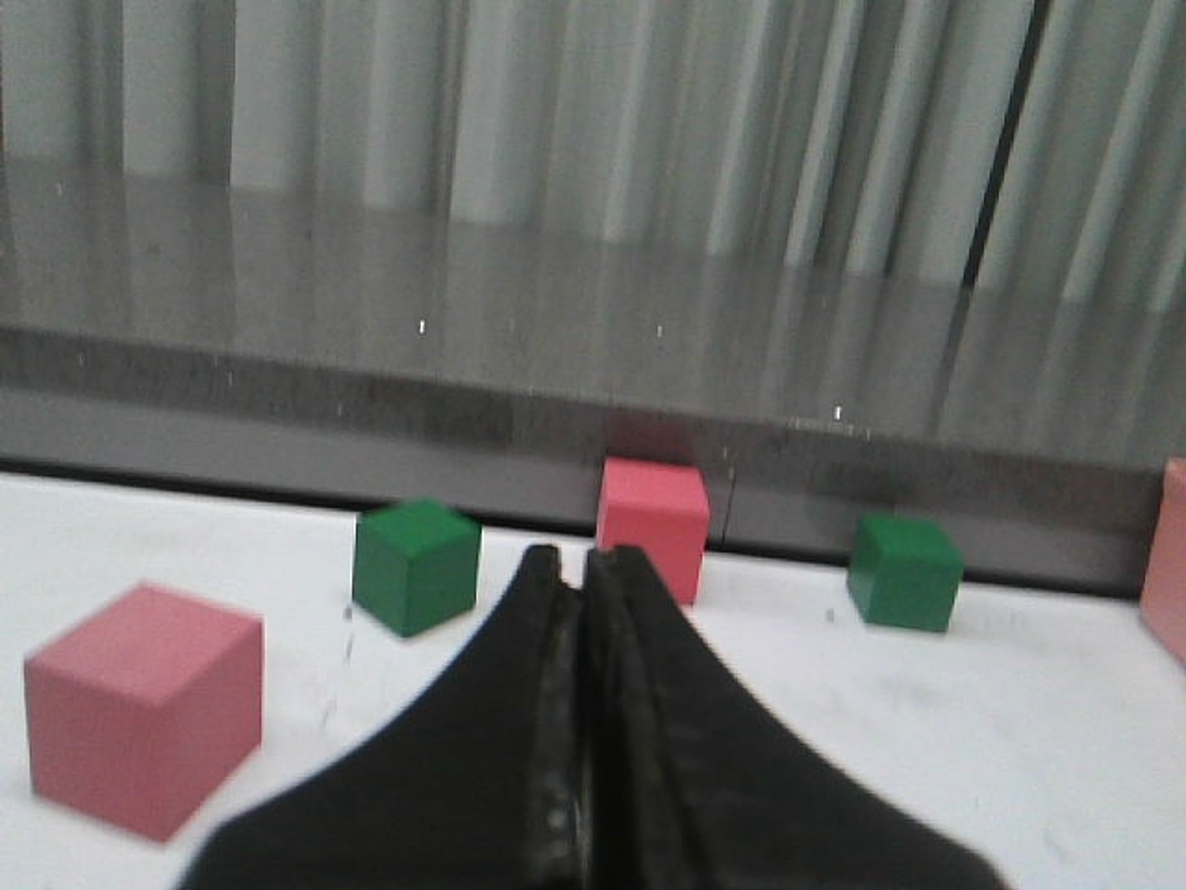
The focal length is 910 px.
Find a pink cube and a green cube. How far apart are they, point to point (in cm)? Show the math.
Pink cube: pixel (145, 696), depth ≈ 31.8 cm
Green cube: pixel (414, 547), depth ≈ 45.6 cm
Offset across the image ≈ 7.1 cm
Depth offset = 45.6 - 31.8 = 13.8 cm
Total distance = √(offset across the image² + depth offset²) = √(7.1² + 13.8²) = 15.5 cm
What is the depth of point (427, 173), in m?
1.18
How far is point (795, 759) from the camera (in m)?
0.07
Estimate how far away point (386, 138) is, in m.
1.13
